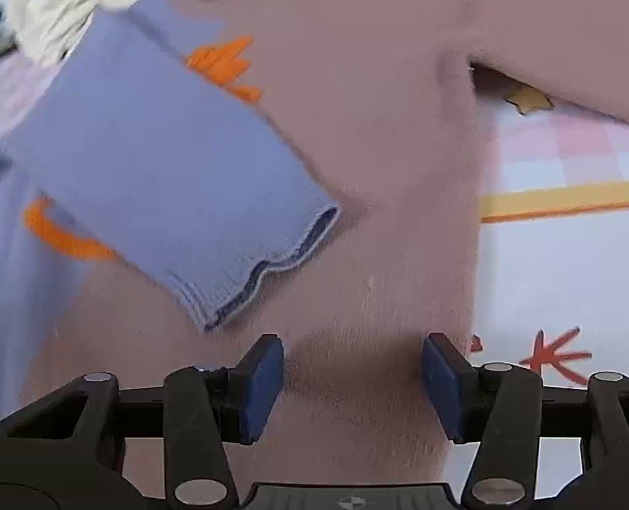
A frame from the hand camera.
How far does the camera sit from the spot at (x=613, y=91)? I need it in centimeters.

19.8

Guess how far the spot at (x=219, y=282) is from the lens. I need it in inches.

6.9

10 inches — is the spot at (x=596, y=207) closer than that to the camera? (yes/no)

yes

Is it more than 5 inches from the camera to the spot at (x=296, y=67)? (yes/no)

yes

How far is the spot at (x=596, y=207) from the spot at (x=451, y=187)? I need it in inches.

2.4

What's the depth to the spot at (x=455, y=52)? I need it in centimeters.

23.8

